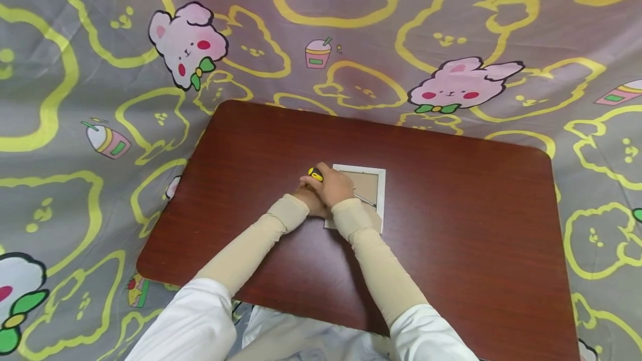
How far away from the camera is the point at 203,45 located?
1.805ft

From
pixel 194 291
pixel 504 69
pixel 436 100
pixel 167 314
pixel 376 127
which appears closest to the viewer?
pixel 167 314

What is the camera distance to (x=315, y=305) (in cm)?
53.4

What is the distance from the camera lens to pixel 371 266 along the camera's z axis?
1.382 feet

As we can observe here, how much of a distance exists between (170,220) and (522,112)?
2.968 ft

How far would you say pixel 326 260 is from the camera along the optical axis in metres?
0.57

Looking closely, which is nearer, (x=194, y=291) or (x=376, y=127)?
(x=194, y=291)

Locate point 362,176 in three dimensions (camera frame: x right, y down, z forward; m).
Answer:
(0.109, -0.011, 0.631)

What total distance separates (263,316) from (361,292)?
0.760 feet

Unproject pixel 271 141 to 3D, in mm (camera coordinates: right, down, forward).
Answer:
(-152, -133, 723)

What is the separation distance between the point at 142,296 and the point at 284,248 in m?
0.38

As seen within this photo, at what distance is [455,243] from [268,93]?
67.6cm

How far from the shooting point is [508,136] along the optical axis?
67.2 cm

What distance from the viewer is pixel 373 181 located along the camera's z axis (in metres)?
0.63

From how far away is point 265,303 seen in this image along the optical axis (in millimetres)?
538

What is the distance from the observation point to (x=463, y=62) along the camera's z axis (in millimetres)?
450

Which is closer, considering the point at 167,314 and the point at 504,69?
the point at 167,314

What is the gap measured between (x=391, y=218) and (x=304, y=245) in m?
0.24

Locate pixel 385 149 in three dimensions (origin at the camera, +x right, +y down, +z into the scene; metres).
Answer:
(0.190, -0.103, 0.703)

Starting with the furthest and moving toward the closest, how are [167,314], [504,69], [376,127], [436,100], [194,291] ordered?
1. [376,127]
2. [436,100]
3. [504,69]
4. [194,291]
5. [167,314]

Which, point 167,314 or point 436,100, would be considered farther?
point 436,100

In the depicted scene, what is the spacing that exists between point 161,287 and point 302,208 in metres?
0.50

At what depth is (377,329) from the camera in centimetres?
51.6
